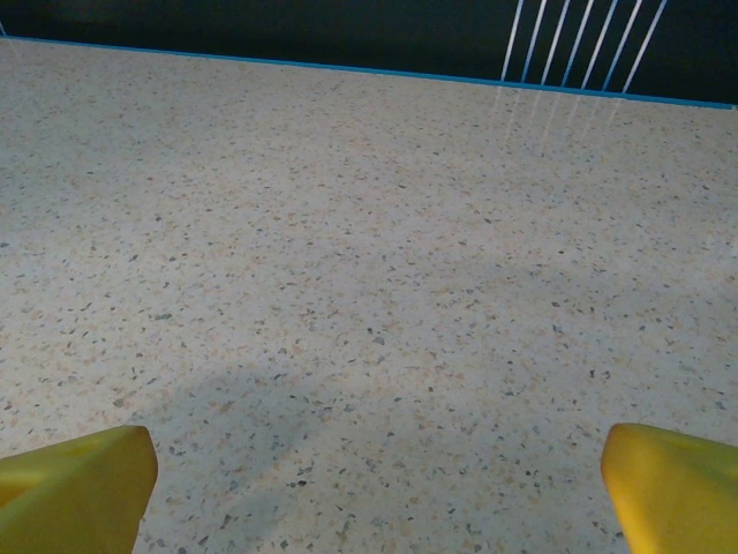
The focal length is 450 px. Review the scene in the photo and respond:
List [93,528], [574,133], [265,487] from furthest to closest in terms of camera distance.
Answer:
[574,133], [265,487], [93,528]

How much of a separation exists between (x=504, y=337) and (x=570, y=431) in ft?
0.159

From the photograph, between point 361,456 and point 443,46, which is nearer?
point 361,456

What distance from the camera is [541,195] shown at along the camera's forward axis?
28.4 cm

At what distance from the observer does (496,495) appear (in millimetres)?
162

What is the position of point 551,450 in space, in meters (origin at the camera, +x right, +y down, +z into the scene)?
(0.070, 0.065, 0.173)

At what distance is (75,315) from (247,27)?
1.112 ft

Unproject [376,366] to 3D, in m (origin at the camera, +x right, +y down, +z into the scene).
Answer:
(0.003, 0.037, 0.196)

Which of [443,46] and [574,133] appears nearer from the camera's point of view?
[574,133]

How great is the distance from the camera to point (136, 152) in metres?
0.301

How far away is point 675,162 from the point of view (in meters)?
0.316

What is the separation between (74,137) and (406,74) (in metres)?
0.268

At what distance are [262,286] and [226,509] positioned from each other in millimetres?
104

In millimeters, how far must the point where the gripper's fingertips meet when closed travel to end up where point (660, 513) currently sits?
51

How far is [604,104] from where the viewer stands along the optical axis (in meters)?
0.371

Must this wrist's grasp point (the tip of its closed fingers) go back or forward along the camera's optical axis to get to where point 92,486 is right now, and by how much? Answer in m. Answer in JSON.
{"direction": "back", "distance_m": 0.018}

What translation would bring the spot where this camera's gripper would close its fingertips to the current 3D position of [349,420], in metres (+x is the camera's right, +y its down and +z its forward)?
(-0.010, 0.021, 0.087)

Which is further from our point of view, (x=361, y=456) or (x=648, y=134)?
(x=648, y=134)

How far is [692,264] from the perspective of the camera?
0.246 meters

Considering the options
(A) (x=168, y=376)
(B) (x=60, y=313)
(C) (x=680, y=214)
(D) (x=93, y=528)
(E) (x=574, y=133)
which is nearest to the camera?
(D) (x=93, y=528)

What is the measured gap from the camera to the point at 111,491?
0.080 metres

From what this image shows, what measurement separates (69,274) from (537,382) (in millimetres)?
232

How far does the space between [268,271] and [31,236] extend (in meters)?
0.135

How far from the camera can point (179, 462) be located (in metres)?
0.166

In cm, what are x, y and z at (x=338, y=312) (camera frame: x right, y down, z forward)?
(-1.5, 1.5, 21.6)

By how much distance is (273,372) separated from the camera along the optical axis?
19.3 centimetres

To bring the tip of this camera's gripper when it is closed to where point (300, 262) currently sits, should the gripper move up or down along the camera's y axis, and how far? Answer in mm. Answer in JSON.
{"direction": "up", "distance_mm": 45}
